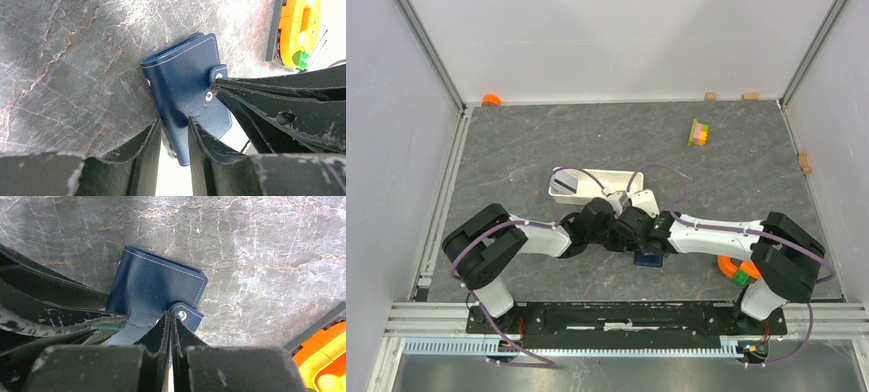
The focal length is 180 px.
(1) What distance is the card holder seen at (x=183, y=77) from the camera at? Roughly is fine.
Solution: Roughly 14 centimeters
